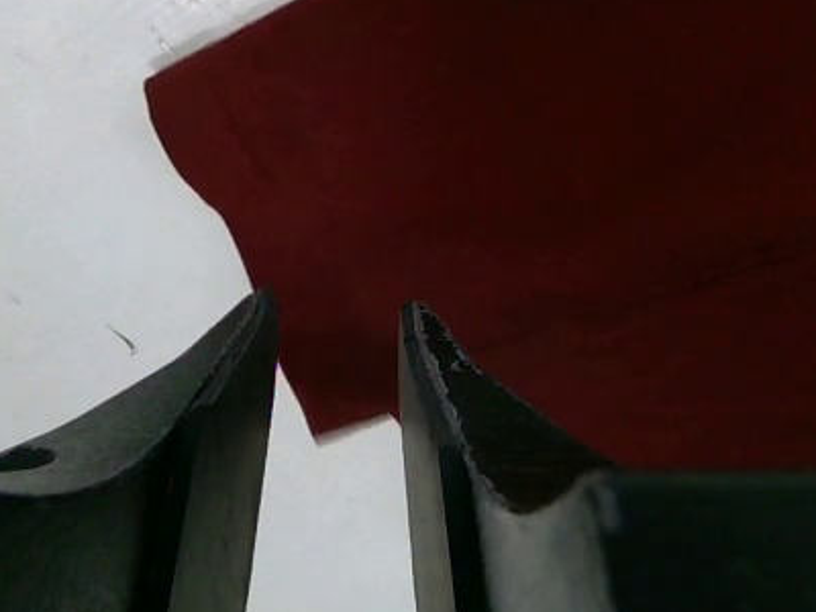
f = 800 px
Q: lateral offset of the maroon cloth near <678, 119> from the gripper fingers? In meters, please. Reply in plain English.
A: The side-to-side move that centers the gripper on the maroon cloth near <678, 119> is 0.086 meters right.
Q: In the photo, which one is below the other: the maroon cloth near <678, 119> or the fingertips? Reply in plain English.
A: The fingertips appear below the maroon cloth near <678, 119> in the photo.
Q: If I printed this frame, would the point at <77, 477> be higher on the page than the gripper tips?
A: No.
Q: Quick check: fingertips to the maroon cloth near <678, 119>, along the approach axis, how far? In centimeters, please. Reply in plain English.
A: The gripper's remaining advance to be level with the maroon cloth near <678, 119> is 7.4 centimeters.
